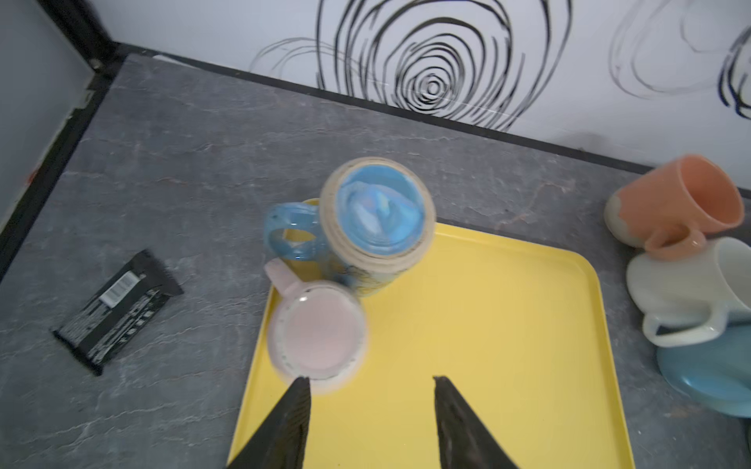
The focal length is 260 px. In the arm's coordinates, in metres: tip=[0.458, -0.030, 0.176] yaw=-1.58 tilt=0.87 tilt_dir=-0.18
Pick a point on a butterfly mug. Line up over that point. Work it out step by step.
Butterfly mug: pixel (378, 219)
Where the gripper would land: (347, 376)
Offset right in the picture: about 0.016 m
Offset up in the picture: about 0.089 m
Picture right, in the arm's axes = (cos(yaw), sin(yaw)) = (cos(-1.58), sin(-1.58)) = (-0.009, -1.000)
Picture up, in the arm's axes = (-sin(yaw), cos(yaw)) = (1.000, -0.009)
Move = offset right * picture right + offset up * picture up = 0.016 * (-0.009, -1.000) + 0.089 * (1.000, -0.009) = (0.089, -0.017) m
Goal = tip + move = (0.458, -0.030) + (0.089, -0.017) = (0.547, -0.047) m
Distance to move = sqrt(0.089^2 + (-0.017)^2) = 0.091 m
Lined up to begin with (within 0.02 m)? 0.091 >= 0.02, so no
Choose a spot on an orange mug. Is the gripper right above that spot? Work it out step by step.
Orange mug: pixel (683, 194)
Where the gripper would land: (347, 376)
Offset right in the picture: about 0.374 m
Offset up in the picture: about 0.164 m
Picture right, in the arm's axes = (cos(yaw), sin(yaw)) = (cos(-1.58), sin(-1.58)) = (-0.009, -1.000)
Picture up, in the arm's axes = (-sin(yaw), cos(yaw)) = (1.000, -0.009)
Move = offset right * picture right + offset up * picture up = 0.374 * (-0.009, -1.000) + 0.164 * (1.000, -0.009) = (0.161, -0.375) m
Goal = tip + move = (0.458, -0.030) + (0.161, -0.375) = (0.619, -0.405) m
Distance to move = sqrt(0.161^2 + (-0.375)^2) = 0.408 m
Lined up (within 0.02 m)? 0.408 >= 0.02, so no
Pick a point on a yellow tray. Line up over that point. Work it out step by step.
Yellow tray: pixel (487, 325)
Where the gripper would land: (347, 376)
Offset right in the picture: about 0.167 m
Offset up in the picture: about 0.038 m
Picture right, in the arm's axes = (cos(yaw), sin(yaw)) = (cos(-1.58), sin(-1.58)) = (-0.009, -1.000)
Picture up, in the arm's axes = (-sin(yaw), cos(yaw)) = (1.000, -0.009)
Move = offset right * picture right + offset up * picture up = 0.167 * (-0.009, -1.000) + 0.038 * (1.000, -0.009) = (0.036, -0.167) m
Goal = tip + move = (0.458, -0.030) + (0.036, -0.167) = (0.494, -0.197) m
Distance to move = sqrt(0.036^2 + (-0.167)^2) = 0.171 m
Lined up to begin with (within 0.02 m)? 0.171 >= 0.02, so no
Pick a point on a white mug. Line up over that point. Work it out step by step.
White mug: pixel (683, 292)
Where the gripper would land: (347, 376)
Offset right in the picture: about 0.379 m
Offset up in the picture: about 0.068 m
Picture right, in the arm's axes = (cos(yaw), sin(yaw)) = (cos(-1.58), sin(-1.58)) = (-0.009, -1.000)
Picture up, in the arm's axes = (-sin(yaw), cos(yaw)) = (1.000, -0.009)
Move = offset right * picture right + offset up * picture up = 0.379 * (-0.009, -1.000) + 0.068 * (1.000, -0.009) = (0.065, -0.380) m
Goal = tip + move = (0.458, -0.030) + (0.065, -0.380) = (0.523, -0.410) m
Distance to move = sqrt(0.065^2 + (-0.380)^2) = 0.386 m
Lined up to begin with (within 0.02 m)? 0.386 >= 0.02, so no
